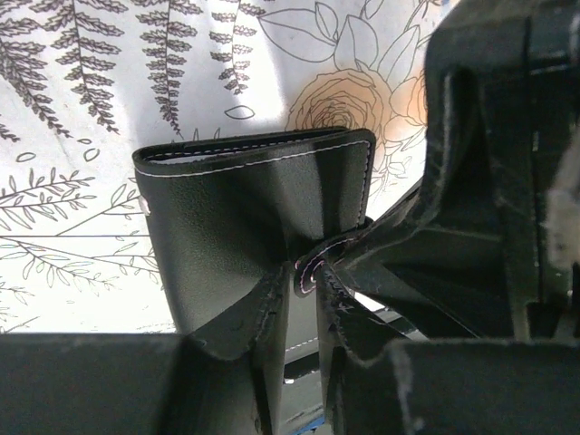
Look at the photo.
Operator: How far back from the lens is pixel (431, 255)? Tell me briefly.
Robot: The distance between the lens and pixel (431, 255) is 10.1 cm.
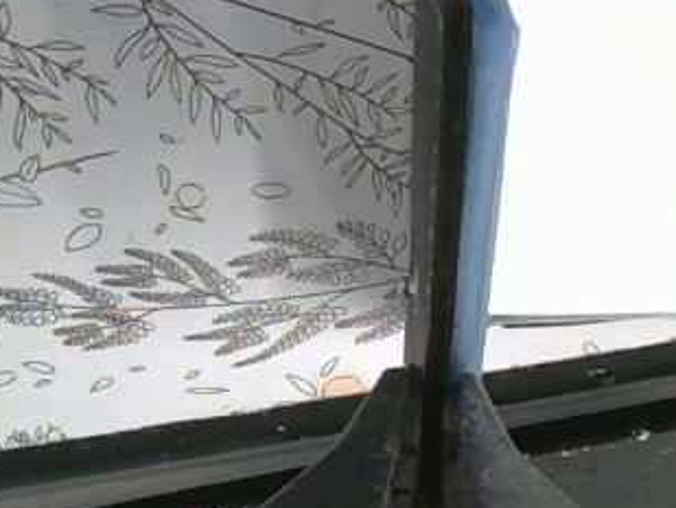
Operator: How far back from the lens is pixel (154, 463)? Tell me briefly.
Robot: The distance between the lens and pixel (154, 463) is 24.1 cm.
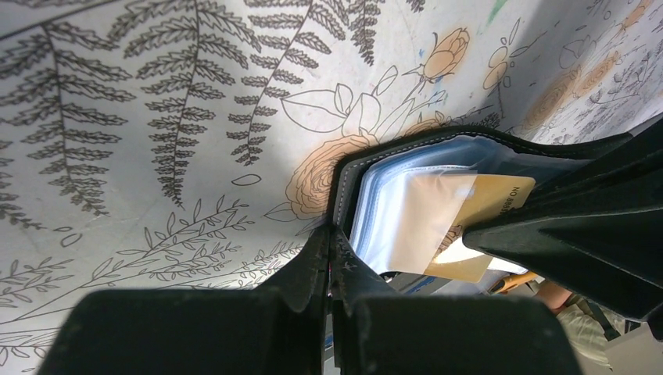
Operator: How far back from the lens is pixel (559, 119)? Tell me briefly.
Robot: The distance between the lens and pixel (559, 119) is 22.3 cm.
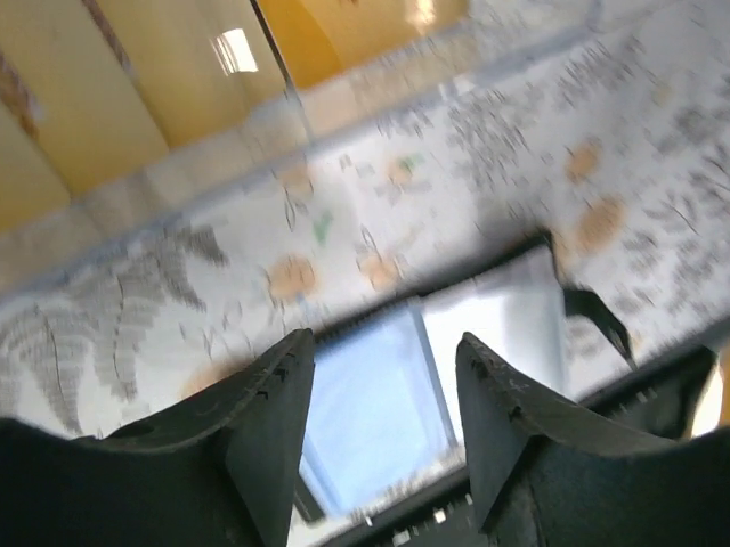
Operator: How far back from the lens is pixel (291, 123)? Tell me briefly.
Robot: The distance between the lens and pixel (291, 123) is 16.5 cm.
